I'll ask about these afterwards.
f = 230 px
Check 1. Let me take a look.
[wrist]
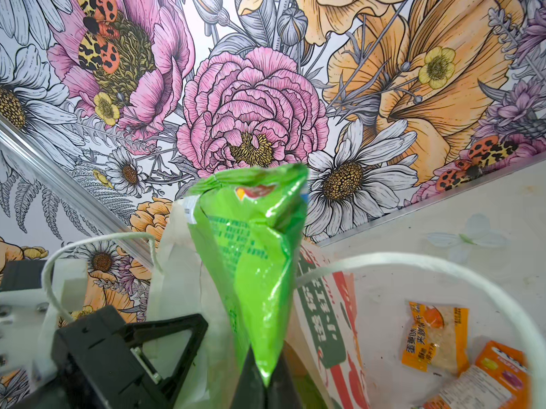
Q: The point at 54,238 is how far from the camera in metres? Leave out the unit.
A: 0.550
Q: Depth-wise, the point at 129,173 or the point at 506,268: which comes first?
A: point at 506,268
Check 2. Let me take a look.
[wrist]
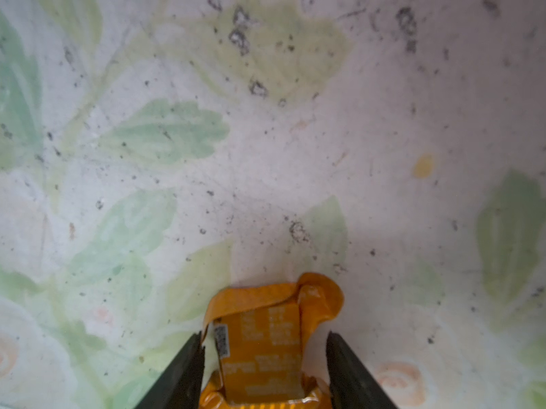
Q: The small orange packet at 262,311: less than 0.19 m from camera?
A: yep
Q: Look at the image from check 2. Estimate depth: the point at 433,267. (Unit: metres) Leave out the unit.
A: 0.097
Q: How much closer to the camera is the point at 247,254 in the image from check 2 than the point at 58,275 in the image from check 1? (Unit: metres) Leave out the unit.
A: 0.065
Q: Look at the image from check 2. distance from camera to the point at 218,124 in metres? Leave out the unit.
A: 0.084
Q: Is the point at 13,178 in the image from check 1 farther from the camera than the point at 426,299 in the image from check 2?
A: yep
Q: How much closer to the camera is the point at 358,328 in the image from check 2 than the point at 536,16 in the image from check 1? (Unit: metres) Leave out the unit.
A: 0.295
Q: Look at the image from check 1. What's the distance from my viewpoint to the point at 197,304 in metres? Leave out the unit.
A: 0.211
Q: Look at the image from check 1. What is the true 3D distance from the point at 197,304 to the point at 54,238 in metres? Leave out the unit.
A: 0.586
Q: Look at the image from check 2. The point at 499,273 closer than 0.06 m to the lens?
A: nope
